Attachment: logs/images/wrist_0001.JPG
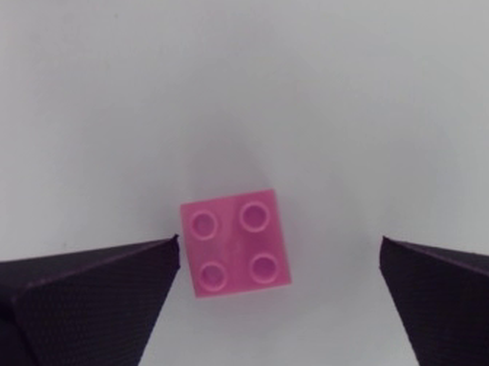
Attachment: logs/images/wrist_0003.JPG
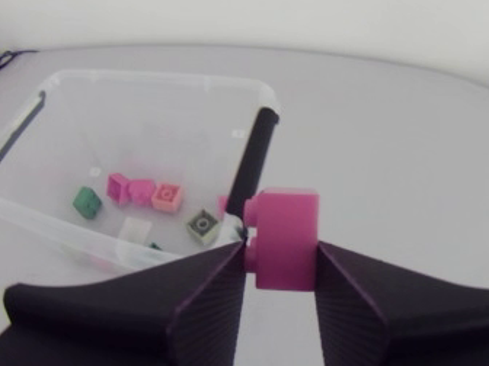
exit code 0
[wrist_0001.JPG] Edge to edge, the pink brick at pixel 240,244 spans three centimetres.
